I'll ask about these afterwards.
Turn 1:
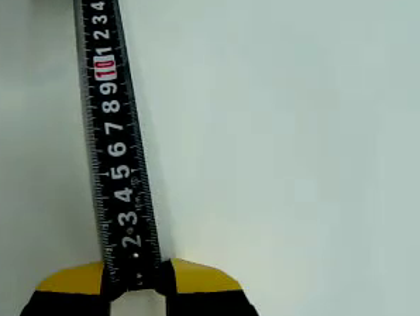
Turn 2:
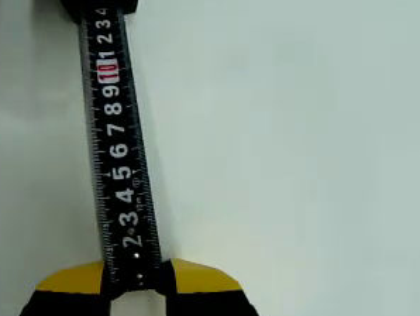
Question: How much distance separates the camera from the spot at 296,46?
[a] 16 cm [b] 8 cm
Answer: a

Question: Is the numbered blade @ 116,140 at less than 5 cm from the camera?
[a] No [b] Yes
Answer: a

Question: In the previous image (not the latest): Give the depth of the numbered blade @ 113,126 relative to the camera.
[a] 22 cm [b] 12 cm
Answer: b

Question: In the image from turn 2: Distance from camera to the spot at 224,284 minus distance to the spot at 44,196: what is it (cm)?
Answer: -4 cm

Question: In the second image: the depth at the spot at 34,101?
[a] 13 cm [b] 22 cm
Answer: a

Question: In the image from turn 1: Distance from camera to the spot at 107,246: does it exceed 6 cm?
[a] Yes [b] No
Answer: a

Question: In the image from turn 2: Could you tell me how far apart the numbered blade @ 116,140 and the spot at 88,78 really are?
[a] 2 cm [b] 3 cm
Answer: b

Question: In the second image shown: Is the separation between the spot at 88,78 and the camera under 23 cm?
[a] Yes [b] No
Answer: a

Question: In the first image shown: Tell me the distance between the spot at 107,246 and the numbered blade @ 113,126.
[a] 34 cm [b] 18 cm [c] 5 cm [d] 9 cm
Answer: c

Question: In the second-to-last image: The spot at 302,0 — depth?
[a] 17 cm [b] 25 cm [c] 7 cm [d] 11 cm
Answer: a

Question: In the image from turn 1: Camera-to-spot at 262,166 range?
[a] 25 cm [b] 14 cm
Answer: b

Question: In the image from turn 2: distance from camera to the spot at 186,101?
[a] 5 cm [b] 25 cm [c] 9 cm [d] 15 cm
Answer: d

